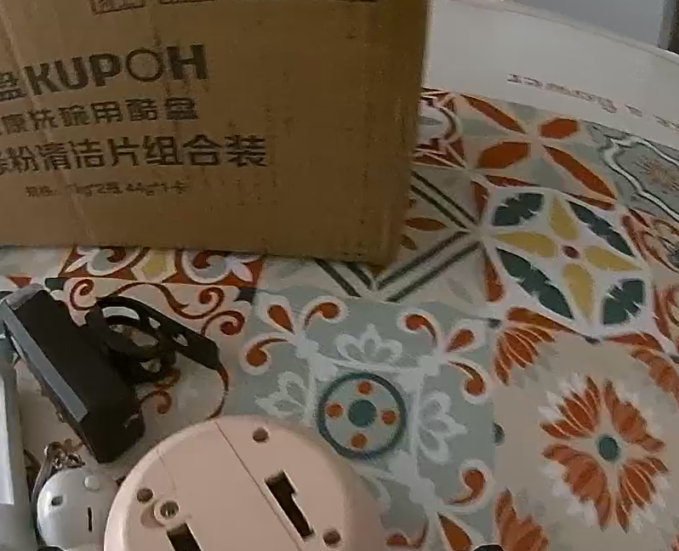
From the viewpoint of this photo, the surface at [259, 288] is 20.7 cm away.
In the real scene, the surface at [361, 370] and the surface at [568, 508] are separated by 8.7 cm, point to point.
Subtracting the depth of the surface at [487, 534] from that of the surface at [169, 249] gives 8.0 cm.
The real-world distance between the surface at [171, 337] and the surface at [259, 288] is approximately 4.4 cm.
